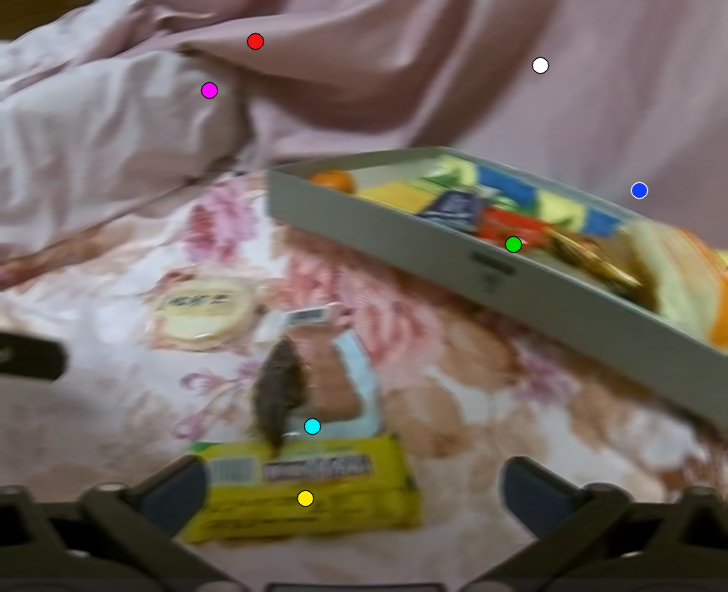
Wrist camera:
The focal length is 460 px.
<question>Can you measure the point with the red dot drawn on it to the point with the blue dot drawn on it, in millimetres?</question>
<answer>447 mm.</answer>
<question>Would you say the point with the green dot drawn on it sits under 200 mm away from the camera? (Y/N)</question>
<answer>N.</answer>
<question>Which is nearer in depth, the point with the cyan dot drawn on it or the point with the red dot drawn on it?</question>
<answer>The point with the cyan dot drawn on it.</answer>
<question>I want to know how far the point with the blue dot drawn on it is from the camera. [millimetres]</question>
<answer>450 mm.</answer>
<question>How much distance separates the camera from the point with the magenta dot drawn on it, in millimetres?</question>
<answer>447 mm.</answer>
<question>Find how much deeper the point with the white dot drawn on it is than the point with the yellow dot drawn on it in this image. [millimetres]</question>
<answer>313 mm.</answer>
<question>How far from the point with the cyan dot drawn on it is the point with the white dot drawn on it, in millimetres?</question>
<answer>522 mm.</answer>
